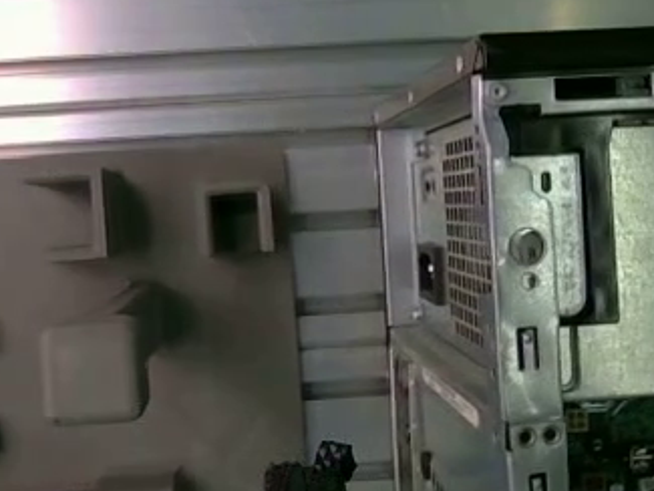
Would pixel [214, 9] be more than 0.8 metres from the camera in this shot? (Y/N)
N
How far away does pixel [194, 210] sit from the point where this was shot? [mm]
Roughly 365 millimetres from the viewpoint.
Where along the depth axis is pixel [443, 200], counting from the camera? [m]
About 0.323 metres.
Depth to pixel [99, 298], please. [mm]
Depth: 363 millimetres.
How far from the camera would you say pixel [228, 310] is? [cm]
It's 37.0 centimetres away.
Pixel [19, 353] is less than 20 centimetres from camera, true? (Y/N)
N
